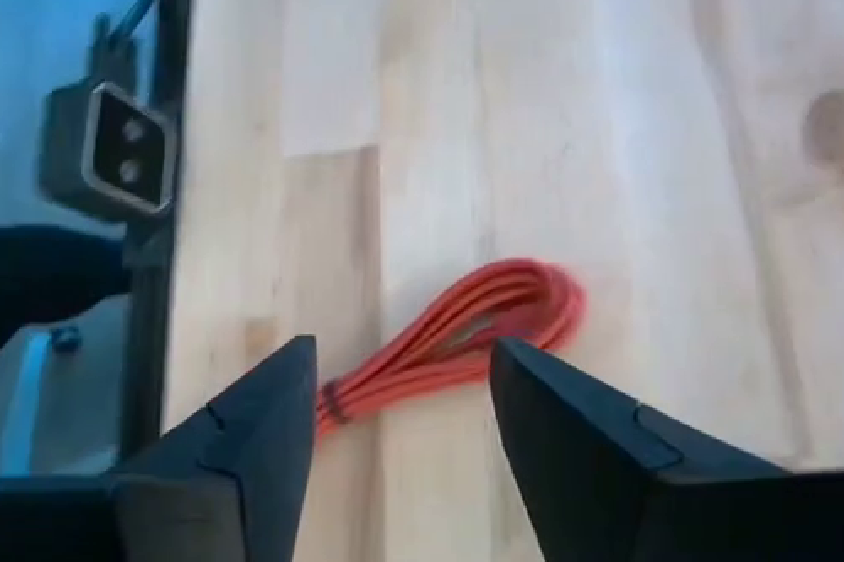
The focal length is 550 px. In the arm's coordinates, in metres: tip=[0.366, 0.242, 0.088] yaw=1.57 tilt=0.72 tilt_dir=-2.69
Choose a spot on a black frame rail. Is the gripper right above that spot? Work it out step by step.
Black frame rail: pixel (146, 329)
Spot straight below the gripper: (478, 379)
Gap right in the image ≈ -0.146 m
Gap up in the image ≈ 0.024 m
Image right, in the arm's axes = (cos(yaw), sin(yaw)) = (cos(1.57), sin(1.57)) = (0.001, 1.000)
Image up, in the arm's axes = (-sin(yaw), cos(yaw)) = (-1.000, 0.001)
Move = gap right · image right + gap up · image up = -0.146 · (0.001, 1.000) + 0.024 · (-1.000, 0.001) = (-0.024, -0.146) m
New position = tip + move = (0.366, 0.242) + (-0.024, -0.146) = (0.342, 0.096) m
Distance to move = √((-0.024)² + (-0.146)²) = 0.148 m
Lined up (within 0.02 m)? 0.148 ≥ 0.02, so no
